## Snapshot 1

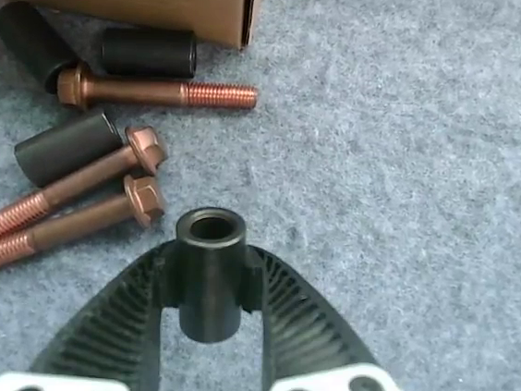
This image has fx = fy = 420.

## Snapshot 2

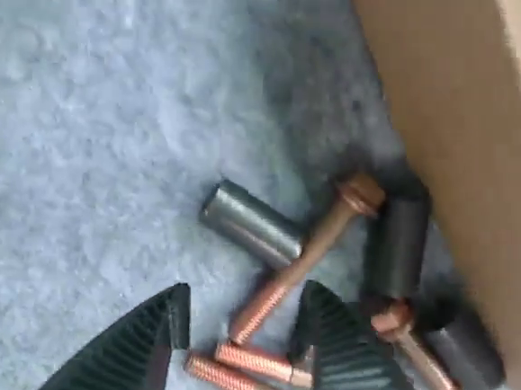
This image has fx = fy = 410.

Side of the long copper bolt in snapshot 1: left.
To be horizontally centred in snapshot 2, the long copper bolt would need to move left.
